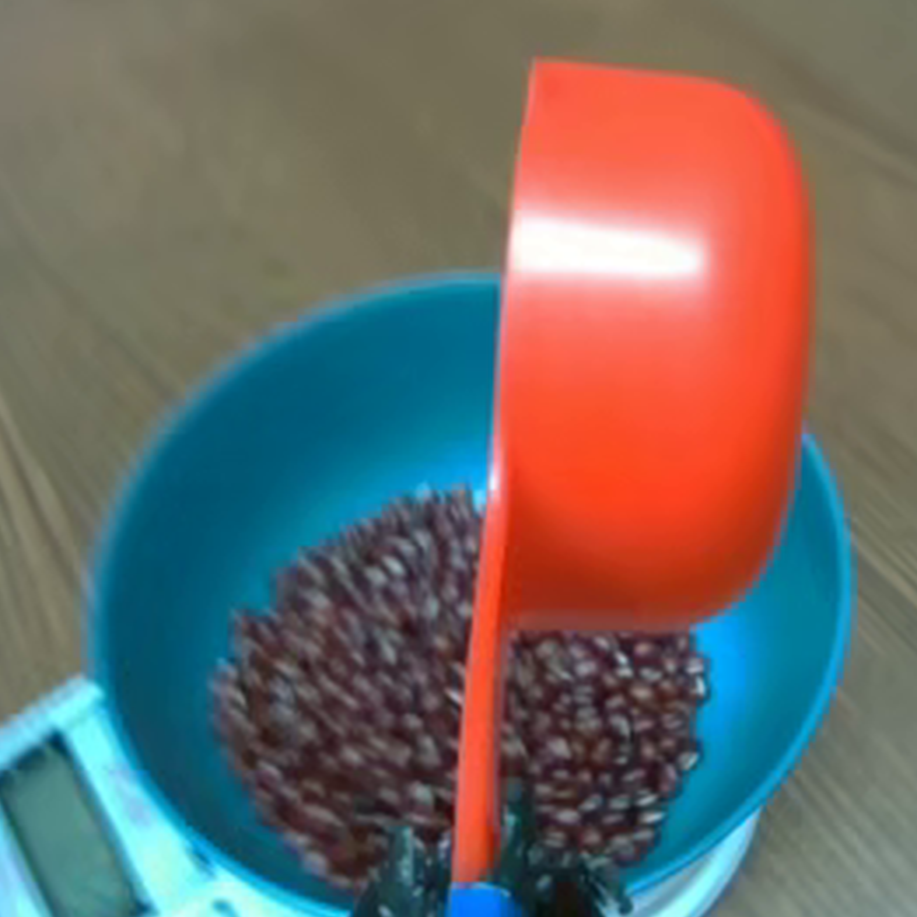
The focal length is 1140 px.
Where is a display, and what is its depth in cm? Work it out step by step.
Pixel: (57, 824)
Opposite edges: (28, 867), (107, 829)
Apparent size = √((107 - 28)² + (867 - 829)²) = 88 px
True size ≈ 2.3 cm
Depth = focal length · true size / apparent size = 1140 · 2.3 / 88 = 29.8 cm
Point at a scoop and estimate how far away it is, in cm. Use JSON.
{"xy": [656, 236], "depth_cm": 10.0}
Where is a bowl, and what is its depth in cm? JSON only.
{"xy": [337, 418], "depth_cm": 31.1}
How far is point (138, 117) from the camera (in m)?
0.52
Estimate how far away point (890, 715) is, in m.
0.33
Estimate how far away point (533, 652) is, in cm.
29.8
